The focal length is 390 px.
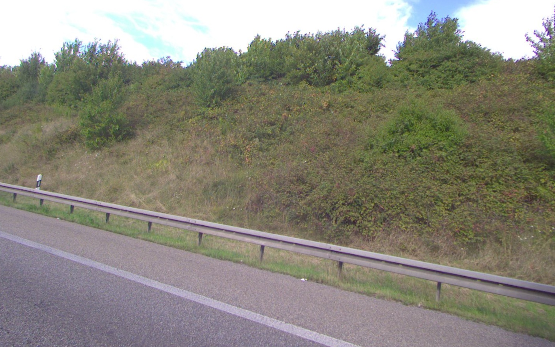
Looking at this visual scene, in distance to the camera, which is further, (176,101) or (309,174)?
(176,101)

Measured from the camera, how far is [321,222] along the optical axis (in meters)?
12.4

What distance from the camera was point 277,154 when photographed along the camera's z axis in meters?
18.4

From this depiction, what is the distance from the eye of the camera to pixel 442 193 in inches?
471

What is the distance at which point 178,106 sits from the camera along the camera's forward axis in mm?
28069

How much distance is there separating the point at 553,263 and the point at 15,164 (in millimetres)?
26677

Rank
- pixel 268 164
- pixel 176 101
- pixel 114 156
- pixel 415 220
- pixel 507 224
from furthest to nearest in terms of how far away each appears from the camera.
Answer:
1. pixel 176 101
2. pixel 114 156
3. pixel 268 164
4. pixel 415 220
5. pixel 507 224

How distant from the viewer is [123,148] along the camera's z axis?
2319cm

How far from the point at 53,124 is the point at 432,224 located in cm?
3088

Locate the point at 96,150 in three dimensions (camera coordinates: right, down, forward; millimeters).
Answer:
(-11660, -1466, 24418)

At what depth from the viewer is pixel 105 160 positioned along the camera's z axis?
22429 millimetres

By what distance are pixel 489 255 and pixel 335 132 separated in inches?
355

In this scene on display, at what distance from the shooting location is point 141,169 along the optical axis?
19131 millimetres

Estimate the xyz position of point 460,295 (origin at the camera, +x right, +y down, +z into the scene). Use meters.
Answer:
(4.25, 2.73, 9.05)

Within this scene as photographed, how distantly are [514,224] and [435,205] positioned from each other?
6.91 ft

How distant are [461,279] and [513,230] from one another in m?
4.82

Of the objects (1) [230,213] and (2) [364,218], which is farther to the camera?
(1) [230,213]

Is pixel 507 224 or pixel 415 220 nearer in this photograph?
pixel 507 224

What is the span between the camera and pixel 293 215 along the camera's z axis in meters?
13.1

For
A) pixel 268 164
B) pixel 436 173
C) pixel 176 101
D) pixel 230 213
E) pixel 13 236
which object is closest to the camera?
pixel 13 236

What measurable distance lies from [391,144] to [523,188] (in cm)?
422

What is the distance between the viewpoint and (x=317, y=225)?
1280 centimetres

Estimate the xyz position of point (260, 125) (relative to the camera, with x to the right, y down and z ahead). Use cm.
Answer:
(-93, -241, 2048)
